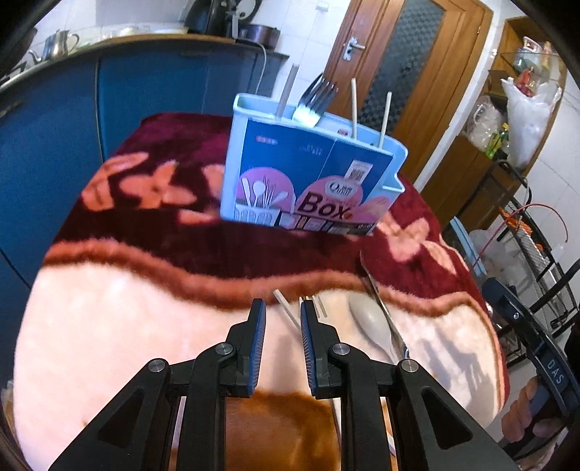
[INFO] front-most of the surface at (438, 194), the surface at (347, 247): the surface at (347, 247)
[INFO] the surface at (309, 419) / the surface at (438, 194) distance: 132.4 cm
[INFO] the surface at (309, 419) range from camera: 11.7 cm
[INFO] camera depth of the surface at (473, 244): 48.8 cm
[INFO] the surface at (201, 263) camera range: 17.4 cm
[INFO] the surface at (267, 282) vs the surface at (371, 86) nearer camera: the surface at (267, 282)
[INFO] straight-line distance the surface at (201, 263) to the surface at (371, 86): 145.7 cm
